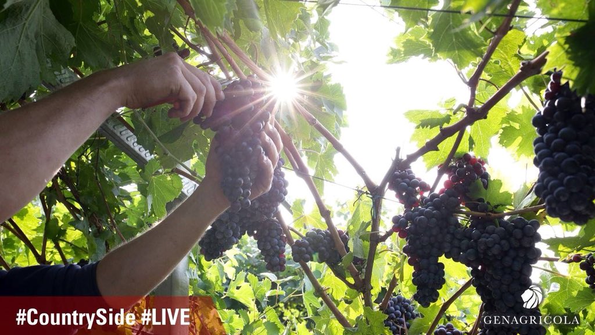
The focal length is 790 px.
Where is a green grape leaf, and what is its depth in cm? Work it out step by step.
Position in the image: (519, 132)
Opposite edges: (517, 157), (522, 106)
Span in the image = √((522 - 517)² + (157 - 106)²) = 51 px
Physical span ≈ 8.3 cm
Distance from the camera = focal length × physical span / span in the image = 790 × 8.3 / 51 = 128.6 cm
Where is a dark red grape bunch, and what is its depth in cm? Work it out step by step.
Position in the image: (239, 137)
Opposite edges: (234, 211), (243, 79)
Span in the image = √((243 - 234)² + (211 - 79)²) = 132 px
Physical span ≈ 19.7 cm
Distance from the camera = focal length × physical span / span in the image = 790 × 19.7 / 132 = 117.9 cm
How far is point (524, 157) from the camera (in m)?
1.291
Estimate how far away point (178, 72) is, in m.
1.117
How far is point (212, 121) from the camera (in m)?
1.200
